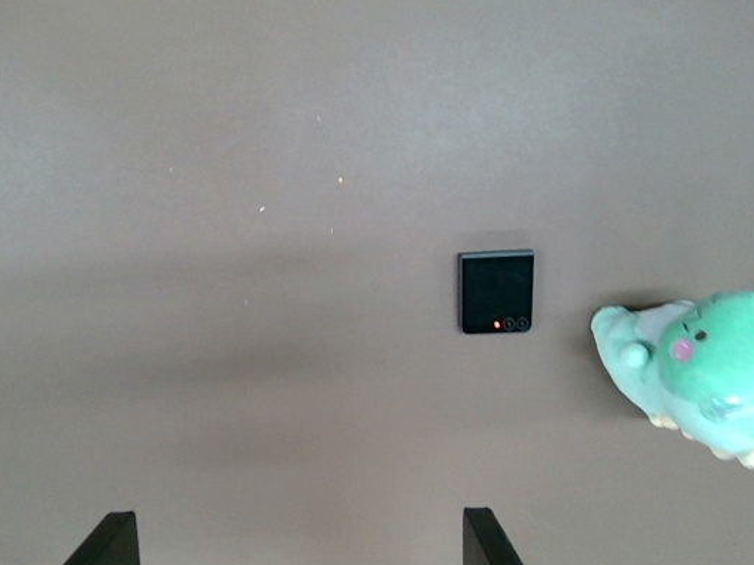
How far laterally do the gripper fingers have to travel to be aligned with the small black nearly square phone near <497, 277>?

Right 17.4 cm

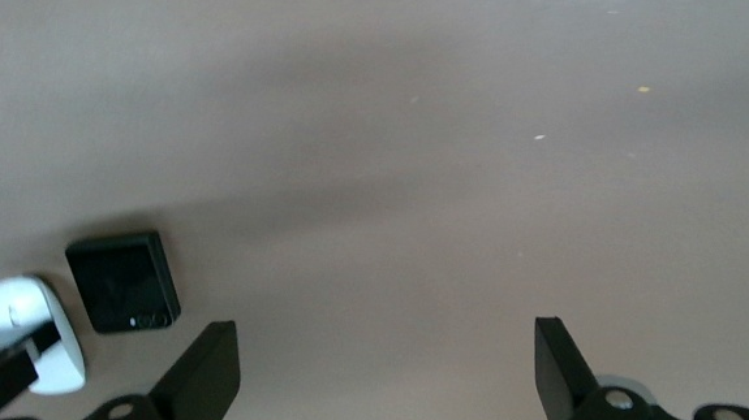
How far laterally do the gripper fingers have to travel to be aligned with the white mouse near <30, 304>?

Left 31.6 cm

